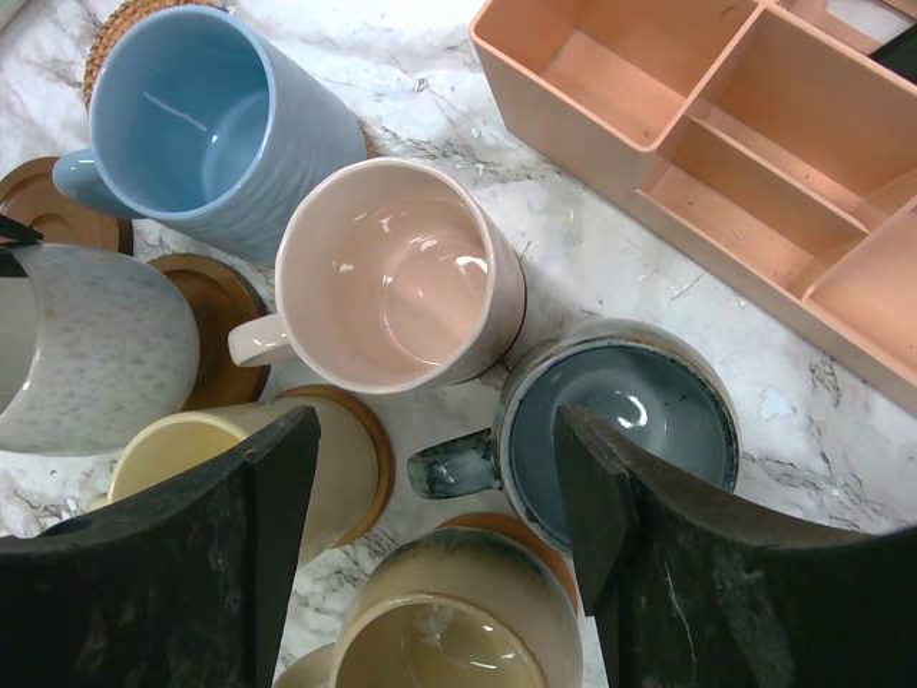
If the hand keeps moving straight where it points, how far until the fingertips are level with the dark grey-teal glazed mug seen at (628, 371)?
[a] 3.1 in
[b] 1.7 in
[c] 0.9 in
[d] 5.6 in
a
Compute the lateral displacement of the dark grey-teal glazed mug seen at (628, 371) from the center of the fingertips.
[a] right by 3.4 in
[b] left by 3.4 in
a
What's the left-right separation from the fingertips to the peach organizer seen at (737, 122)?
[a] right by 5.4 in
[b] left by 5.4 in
a
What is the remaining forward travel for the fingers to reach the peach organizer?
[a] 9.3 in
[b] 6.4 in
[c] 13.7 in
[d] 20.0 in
b
